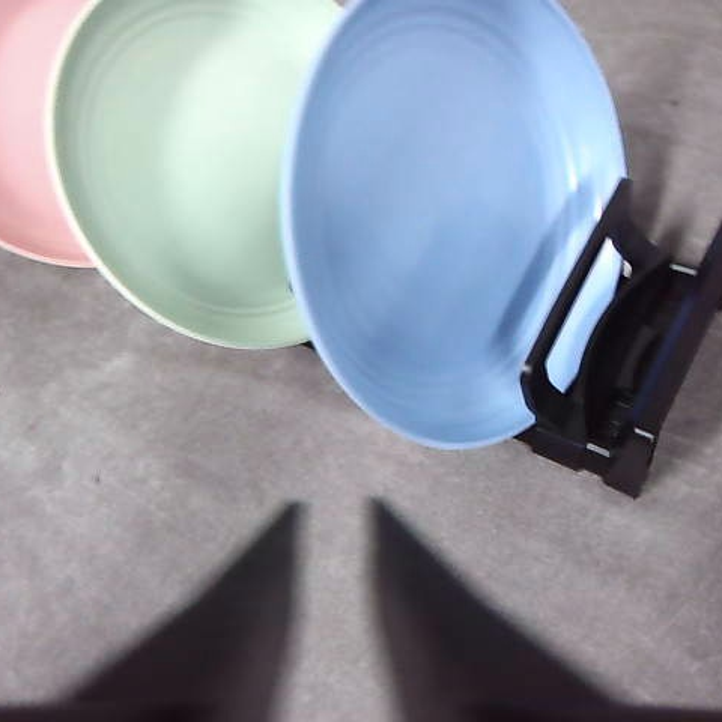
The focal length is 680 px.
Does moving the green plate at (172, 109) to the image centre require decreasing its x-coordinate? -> no
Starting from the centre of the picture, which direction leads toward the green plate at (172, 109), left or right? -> left
